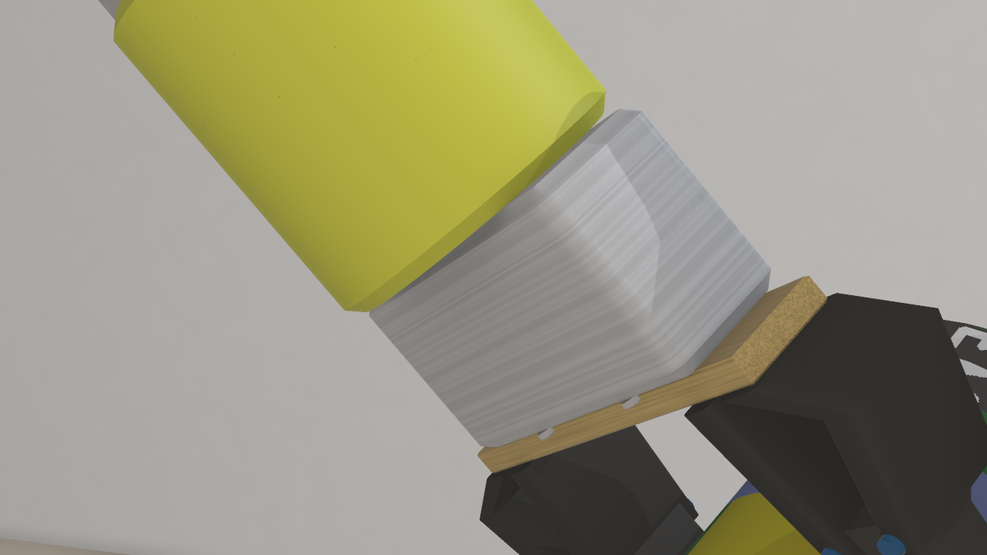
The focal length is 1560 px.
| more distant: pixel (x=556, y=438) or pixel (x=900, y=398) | Pixel (x=556, y=438). |
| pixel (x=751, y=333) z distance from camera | 264 mm. |
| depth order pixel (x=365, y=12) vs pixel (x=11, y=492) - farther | Pixel (x=11, y=492). |
